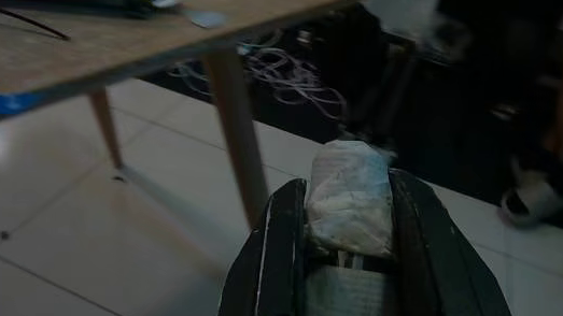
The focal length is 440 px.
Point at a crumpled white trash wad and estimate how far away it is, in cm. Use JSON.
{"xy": [347, 196], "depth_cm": 9.3}
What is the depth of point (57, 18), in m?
0.352
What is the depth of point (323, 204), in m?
0.093
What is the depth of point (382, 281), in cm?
8.1
